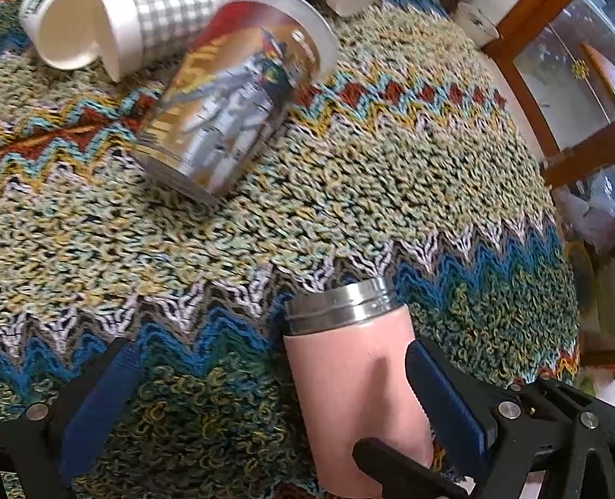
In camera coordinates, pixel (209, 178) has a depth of 14.4 centimeters.
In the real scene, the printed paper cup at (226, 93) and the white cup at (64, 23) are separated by 15.0 centimeters, point to point.
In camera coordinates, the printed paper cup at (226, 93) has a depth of 13.7 centimeters.
